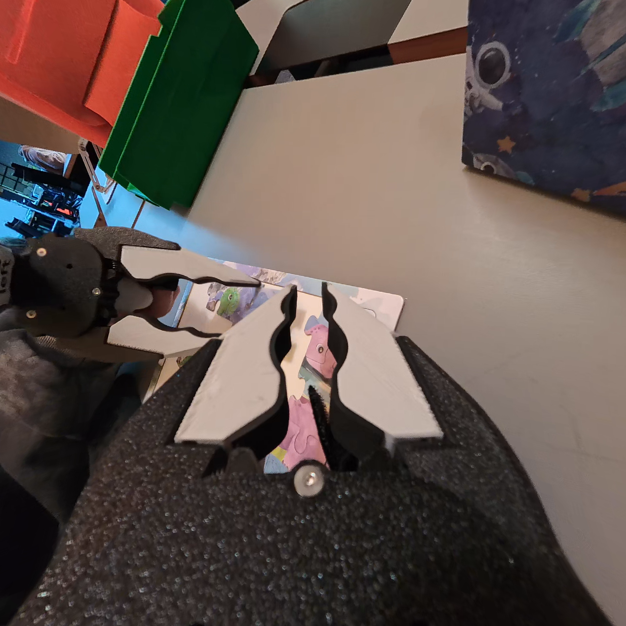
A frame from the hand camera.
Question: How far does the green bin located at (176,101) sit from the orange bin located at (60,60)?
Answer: approx 27.4 centimetres

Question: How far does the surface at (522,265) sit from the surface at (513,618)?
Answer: approx 13.7 centimetres

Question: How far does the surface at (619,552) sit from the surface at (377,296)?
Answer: approx 14.2 centimetres

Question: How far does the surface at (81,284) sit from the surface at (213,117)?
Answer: approx 34.2 centimetres

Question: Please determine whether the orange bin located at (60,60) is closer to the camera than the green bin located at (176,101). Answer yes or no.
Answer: no

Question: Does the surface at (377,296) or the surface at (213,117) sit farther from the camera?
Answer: Probably the surface at (213,117).

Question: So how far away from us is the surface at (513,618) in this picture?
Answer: Approximately 3.7 centimetres.

